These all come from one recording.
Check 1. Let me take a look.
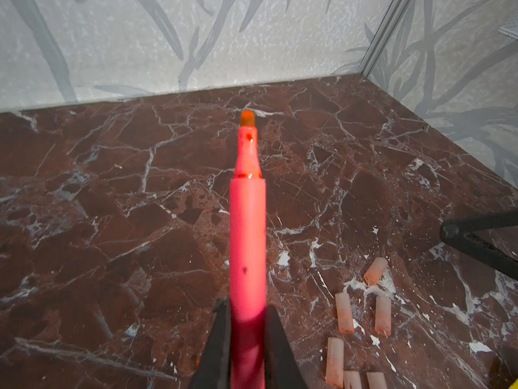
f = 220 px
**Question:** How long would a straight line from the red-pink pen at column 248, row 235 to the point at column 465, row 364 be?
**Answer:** 32.9 cm

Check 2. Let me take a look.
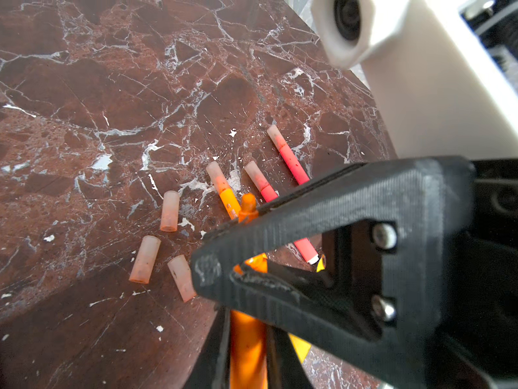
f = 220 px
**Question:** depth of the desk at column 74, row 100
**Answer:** 23.1 cm

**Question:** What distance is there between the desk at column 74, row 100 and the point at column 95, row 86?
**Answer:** 3.1 cm

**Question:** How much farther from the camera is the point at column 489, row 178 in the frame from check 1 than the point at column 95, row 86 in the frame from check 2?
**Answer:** 24.1 cm

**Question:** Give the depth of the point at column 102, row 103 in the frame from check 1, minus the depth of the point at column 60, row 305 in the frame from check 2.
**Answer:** 21.1 cm

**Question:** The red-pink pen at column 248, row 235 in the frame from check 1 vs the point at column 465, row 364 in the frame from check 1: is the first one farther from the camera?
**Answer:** no

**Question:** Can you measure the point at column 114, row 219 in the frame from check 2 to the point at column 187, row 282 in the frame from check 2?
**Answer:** 8.7 cm

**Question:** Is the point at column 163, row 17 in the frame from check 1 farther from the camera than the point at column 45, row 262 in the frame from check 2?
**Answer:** yes

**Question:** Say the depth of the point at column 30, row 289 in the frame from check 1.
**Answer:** 19.9 cm

